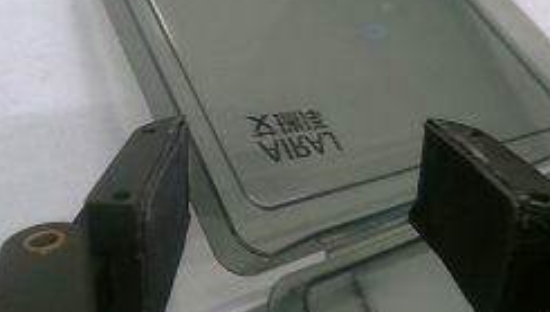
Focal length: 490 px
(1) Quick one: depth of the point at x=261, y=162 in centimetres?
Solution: 13.0 centimeters
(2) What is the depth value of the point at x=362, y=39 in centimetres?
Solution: 19.7 centimeters
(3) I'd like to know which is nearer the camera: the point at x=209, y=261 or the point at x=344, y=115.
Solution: The point at x=209, y=261
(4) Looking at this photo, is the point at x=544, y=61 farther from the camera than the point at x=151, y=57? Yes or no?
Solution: Yes
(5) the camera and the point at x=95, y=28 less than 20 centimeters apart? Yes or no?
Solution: Yes
